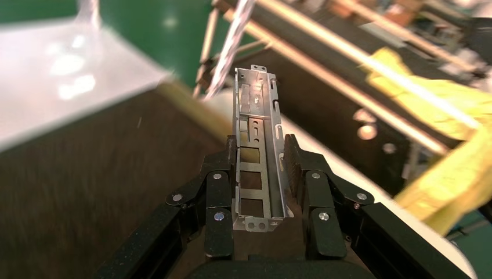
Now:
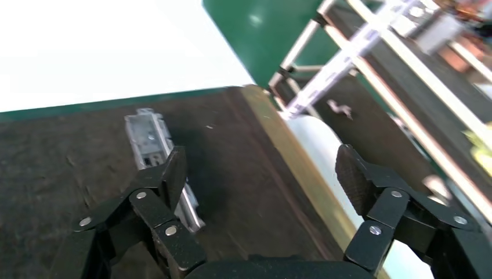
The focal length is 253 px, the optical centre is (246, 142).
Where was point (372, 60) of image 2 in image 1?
[274, 29]
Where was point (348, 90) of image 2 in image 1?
[268, 61]
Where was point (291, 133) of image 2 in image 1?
[211, 108]
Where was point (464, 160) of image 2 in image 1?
[364, 86]
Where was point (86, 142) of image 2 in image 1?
[36, 167]
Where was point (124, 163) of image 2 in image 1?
[76, 172]
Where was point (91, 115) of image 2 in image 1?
[32, 145]
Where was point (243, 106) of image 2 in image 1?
[163, 100]
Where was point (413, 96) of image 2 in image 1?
[313, 48]
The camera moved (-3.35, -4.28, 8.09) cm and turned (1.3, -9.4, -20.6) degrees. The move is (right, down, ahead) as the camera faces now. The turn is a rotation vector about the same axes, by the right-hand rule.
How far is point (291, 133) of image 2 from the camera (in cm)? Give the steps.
Match in image 1: (211, 108)
Lens distortion: small
Corrected for the turn = (211, 108) rotated by (-1.3, 9.4, 20.6) degrees = (265, 111)
Disparity in x = 265 − 291 = -26 px
Pixels from centre = 265 − 246 = 19 px
Depth = (focal length × move right − pixels from centre × move ahead) ÷ disparity = (253 × (-3.35) − 19 × 8.09) ÷ (-26) = (-847.55 − 153.71) ÷ (-26) = -1001.26 ÷ (-26) = 38.5 cm
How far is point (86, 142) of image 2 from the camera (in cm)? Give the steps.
Match in image 1: (36, 167)
Lens distortion: small
Corrected for the turn = (36, 167) rotated by (-1.3, 9.4, 20.6) degrees = (101, 109)
Disparity in y = 109 − 142 = -33 px
Pixels from centre = 109 − 142 = -33 px
Depth = (focal length × move down − pixels from centre × move ahead) ÷ disparity = (253 × (-4.28) − (-33) × 8.09) ÷ (-33) = (-1082.84 − (-266.97)) ÷ (-33) = -815.87 ÷ (-33) = 24.7 cm
